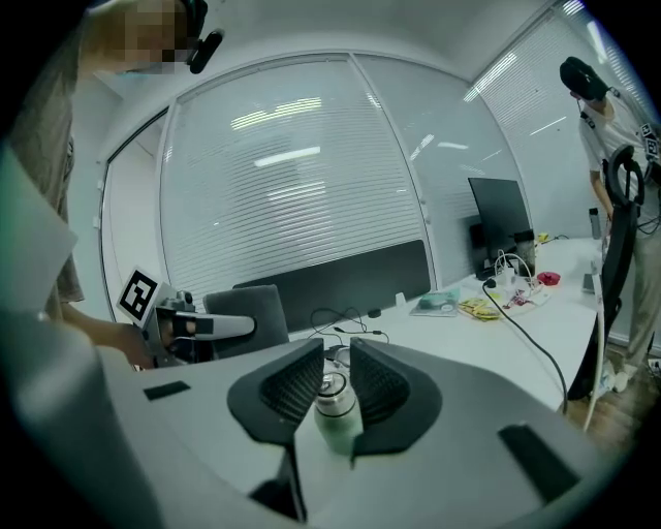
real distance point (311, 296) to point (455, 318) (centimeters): 50.3
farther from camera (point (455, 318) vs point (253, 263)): point (253, 263)
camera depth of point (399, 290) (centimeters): 61.3
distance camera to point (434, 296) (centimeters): 56.9
